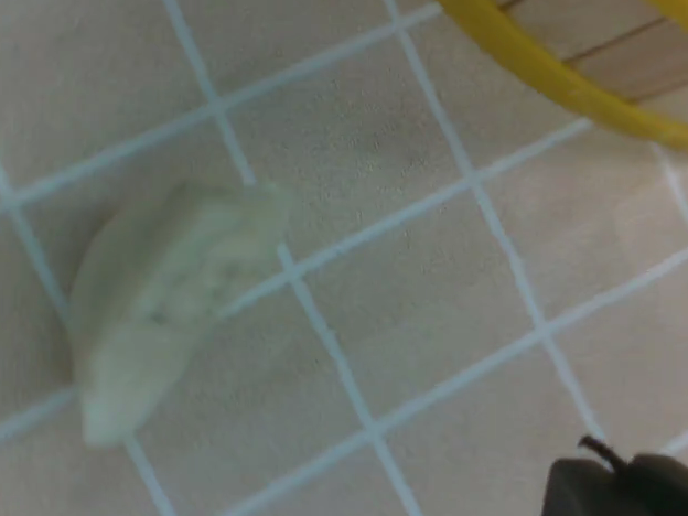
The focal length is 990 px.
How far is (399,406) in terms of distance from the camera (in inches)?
9.09

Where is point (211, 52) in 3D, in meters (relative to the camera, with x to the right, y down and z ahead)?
(-0.030, -0.046, 0.223)

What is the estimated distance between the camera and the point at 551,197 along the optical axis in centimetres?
25.1

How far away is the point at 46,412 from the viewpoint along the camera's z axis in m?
0.203

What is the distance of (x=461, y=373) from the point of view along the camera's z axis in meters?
0.237

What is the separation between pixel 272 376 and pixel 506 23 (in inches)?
3.78

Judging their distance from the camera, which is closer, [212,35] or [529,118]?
[212,35]

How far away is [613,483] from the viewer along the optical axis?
109 mm

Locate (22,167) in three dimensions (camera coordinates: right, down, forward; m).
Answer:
(-0.068, -0.019, 0.205)

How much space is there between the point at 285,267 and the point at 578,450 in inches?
3.33

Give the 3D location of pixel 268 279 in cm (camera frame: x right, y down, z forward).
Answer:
(-1.7, 0.5, 22.3)

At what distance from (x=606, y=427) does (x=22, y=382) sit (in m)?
0.139

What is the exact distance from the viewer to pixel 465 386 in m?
0.237

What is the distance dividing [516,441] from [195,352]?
0.080 meters

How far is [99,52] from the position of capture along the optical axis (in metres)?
0.214

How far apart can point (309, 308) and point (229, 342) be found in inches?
0.79

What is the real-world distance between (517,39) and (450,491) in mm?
105

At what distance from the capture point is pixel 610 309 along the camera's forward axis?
0.253 metres

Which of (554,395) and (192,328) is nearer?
(192,328)

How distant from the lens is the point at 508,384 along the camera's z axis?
241 millimetres
